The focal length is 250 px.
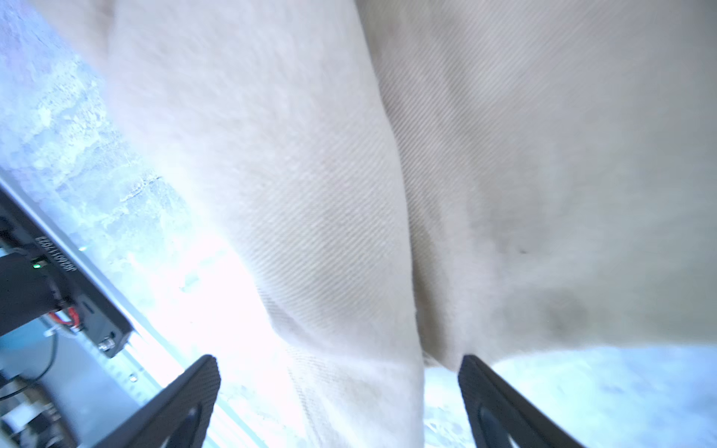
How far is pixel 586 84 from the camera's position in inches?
3.32

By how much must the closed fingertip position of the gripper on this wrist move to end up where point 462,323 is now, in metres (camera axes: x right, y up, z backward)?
(0.058, 0.004, -0.032)

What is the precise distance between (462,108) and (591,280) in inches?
3.40

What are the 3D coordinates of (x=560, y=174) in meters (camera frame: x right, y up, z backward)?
(0.081, 0.018, -0.095)

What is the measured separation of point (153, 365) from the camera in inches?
10.46

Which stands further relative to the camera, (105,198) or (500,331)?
(105,198)

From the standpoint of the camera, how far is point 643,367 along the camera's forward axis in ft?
0.357

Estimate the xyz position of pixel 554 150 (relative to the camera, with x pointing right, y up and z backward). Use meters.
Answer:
(0.078, 0.025, -0.093)

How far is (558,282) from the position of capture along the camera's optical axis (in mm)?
109

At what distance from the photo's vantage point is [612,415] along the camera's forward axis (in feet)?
0.396

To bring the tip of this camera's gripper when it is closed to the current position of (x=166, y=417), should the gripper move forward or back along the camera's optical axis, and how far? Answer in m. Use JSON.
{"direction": "back", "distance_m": 0.028}

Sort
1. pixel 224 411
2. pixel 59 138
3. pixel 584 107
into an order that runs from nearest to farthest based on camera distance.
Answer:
pixel 584 107, pixel 59 138, pixel 224 411

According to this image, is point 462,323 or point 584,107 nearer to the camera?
point 584,107

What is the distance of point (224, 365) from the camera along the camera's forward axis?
0.731ft

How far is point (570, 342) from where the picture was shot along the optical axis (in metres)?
0.115

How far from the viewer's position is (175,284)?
0.671 feet

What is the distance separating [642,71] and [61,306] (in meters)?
0.435

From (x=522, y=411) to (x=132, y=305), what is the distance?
0.305 meters

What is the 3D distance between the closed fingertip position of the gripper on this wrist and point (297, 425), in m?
0.172

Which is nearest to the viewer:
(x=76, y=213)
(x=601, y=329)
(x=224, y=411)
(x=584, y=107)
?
(x=584, y=107)

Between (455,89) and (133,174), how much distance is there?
8.16 inches

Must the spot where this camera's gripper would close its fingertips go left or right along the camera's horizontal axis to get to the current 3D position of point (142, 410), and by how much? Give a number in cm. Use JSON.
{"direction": "left", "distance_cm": 5.5}

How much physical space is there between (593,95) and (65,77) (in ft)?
0.931

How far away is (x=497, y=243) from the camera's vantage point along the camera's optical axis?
112 millimetres

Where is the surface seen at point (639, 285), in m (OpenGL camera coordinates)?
(0.117, -0.023, -0.100)

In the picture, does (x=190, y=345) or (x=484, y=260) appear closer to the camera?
(x=484, y=260)

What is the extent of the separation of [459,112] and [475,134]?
0.033 ft
